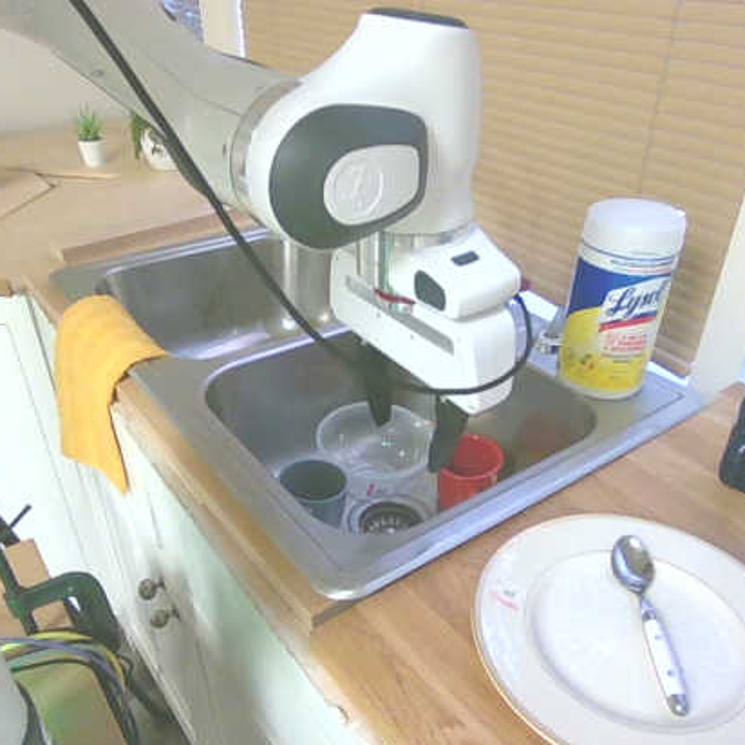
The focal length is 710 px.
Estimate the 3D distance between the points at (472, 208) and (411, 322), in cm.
9.7
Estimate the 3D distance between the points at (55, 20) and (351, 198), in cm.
17.7
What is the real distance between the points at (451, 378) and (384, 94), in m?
0.20
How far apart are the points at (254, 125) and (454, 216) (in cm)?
15.1
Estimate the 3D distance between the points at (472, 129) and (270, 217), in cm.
14.9
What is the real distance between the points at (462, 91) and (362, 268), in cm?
14.4
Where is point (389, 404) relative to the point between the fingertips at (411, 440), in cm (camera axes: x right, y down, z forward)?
-1.9, -3.4, 1.9
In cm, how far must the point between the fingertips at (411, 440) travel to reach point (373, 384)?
6.3
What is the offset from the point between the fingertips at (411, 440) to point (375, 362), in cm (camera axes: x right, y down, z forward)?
-3.4, -7.0, -2.0
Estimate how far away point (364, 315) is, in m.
0.61
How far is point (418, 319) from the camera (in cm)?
54.7
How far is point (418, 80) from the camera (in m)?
0.43
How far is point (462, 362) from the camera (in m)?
0.52
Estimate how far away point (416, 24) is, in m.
0.42
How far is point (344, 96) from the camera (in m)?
0.41
